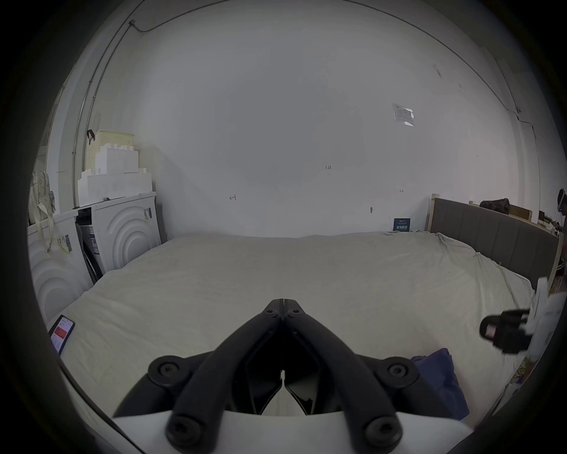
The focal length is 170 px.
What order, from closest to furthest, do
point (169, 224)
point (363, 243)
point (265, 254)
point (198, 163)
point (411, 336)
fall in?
point (411, 336) → point (265, 254) → point (363, 243) → point (198, 163) → point (169, 224)

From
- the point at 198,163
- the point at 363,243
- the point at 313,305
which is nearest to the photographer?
the point at 313,305

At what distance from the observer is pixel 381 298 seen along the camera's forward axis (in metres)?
0.44

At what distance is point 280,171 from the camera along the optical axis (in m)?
1.05

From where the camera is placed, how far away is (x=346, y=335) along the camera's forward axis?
1.078ft

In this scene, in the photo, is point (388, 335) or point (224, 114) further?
point (224, 114)

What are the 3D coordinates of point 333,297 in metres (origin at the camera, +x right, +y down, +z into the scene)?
(0.155, 0.217, 0.477)

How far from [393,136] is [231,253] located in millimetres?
1365

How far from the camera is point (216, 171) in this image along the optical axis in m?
1.05

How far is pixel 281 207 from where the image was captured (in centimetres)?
111.1

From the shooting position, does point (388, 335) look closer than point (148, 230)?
Yes

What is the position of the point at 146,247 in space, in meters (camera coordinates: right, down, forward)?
(-0.926, 0.136, 0.872)

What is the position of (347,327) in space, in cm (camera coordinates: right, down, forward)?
(16.0, 25.2, 35.4)

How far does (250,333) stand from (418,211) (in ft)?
5.09

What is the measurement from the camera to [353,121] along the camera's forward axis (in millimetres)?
950

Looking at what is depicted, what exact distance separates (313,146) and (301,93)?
404 millimetres

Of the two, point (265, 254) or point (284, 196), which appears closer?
point (265, 254)

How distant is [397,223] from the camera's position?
112.9 cm

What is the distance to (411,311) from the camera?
0.36 m

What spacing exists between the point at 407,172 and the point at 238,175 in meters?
1.26

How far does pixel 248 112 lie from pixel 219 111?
0.22 m

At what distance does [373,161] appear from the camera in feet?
3.35

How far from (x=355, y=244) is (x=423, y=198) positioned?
85.3cm
